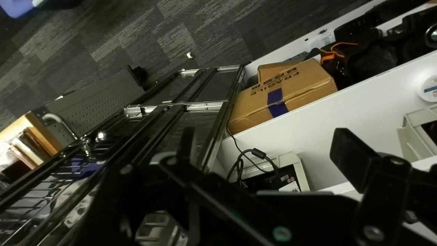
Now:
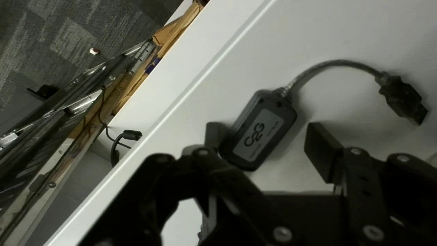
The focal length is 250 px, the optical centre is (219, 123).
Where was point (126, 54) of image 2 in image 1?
[218, 69]
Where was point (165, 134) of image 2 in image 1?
hidden
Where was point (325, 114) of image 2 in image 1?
out of view
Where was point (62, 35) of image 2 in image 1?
[172, 34]
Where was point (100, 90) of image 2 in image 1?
[219, 102]
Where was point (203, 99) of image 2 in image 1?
hidden
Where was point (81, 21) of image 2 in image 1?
[191, 29]
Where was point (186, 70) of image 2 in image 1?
[309, 122]
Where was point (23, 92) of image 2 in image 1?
[120, 65]
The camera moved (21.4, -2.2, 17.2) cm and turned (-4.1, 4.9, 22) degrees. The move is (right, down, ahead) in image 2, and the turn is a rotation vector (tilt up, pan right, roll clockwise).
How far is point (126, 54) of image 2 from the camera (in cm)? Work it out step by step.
In image 1: (218, 69)
Lens distortion: small
With the camera's turn undone = (218, 69) rotated by (4.1, -4.9, -22) degrees = (173, 58)
Disparity in x = 173 - 126 = 47 px
Pixels from centre = 173 - 219 = -46 px
Depth = (focal length * move right - pixels from centre * move ahead) / disparity = (250 * 21.4 - (-46) * 17.2) / 47 = (5350 - (-791.2)) / 47 = 6141.2 / 47 = 130.7 cm
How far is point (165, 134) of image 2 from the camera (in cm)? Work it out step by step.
In image 1: hidden, so can't triangulate
Depth by eye: about 16.1 cm
